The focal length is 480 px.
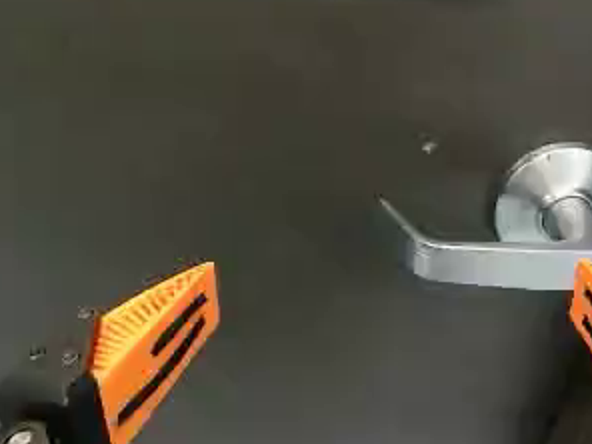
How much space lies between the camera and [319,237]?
316mm

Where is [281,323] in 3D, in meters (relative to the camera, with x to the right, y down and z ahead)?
(-0.009, 0.070, 0.356)

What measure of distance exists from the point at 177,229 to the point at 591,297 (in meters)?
0.24

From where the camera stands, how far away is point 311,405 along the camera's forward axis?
399 millimetres

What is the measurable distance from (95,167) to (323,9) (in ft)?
0.54

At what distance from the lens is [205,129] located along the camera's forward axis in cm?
28.6

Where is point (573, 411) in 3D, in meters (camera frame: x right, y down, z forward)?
(0.220, 0.152, 0.366)

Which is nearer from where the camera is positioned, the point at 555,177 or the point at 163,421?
the point at 555,177

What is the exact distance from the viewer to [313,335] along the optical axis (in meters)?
0.36

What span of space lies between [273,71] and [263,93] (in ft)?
0.05

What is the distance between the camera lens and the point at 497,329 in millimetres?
345

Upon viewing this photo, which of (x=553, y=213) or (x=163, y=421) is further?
(x=163, y=421)

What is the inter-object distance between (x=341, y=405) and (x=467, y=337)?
0.382ft

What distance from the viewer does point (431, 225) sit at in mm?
305

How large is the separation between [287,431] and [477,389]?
15.8 centimetres

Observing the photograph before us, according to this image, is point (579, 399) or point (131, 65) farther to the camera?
point (579, 399)

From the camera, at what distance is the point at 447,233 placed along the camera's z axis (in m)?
0.31

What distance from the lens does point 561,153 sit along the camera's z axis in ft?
0.87

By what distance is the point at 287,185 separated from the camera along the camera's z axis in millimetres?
299

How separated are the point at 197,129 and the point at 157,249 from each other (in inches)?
3.48

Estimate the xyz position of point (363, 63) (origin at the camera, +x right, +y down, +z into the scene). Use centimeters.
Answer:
(3.7, -8.9, 25.6)
